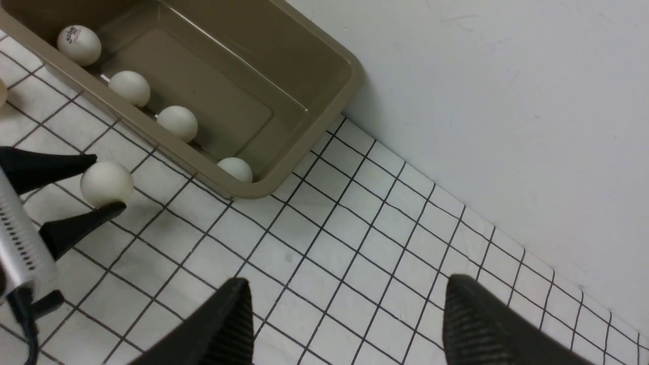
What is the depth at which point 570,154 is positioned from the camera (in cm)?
48.4

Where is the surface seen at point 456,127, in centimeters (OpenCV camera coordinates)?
(14.0, -7.3, 53.2)

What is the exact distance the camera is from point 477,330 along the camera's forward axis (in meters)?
0.096

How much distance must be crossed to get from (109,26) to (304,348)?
0.413 meters

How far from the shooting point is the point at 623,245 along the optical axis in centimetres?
53.5

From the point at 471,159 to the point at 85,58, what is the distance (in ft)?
1.448

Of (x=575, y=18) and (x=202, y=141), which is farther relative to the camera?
(x=202, y=141)

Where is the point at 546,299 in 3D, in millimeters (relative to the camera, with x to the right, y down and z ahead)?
(273, 140, 596)

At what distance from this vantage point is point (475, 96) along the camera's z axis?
490 mm

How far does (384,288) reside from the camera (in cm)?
51.7

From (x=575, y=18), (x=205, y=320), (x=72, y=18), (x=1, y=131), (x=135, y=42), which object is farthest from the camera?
(x=135, y=42)

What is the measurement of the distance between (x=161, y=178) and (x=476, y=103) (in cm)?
34.1

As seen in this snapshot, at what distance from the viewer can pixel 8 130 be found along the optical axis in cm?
43.9

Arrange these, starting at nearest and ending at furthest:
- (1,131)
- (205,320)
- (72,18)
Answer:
(205,320), (1,131), (72,18)

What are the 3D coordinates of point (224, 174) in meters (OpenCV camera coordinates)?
(-0.096, -0.014, 0.404)

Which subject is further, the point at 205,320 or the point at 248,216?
the point at 248,216

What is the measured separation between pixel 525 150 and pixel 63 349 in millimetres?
485

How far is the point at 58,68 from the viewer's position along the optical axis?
0.390m

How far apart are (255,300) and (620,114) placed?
389 mm

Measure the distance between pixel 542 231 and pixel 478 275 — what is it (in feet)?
0.325

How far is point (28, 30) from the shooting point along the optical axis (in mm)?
391

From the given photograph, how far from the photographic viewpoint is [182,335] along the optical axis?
0.283 feet
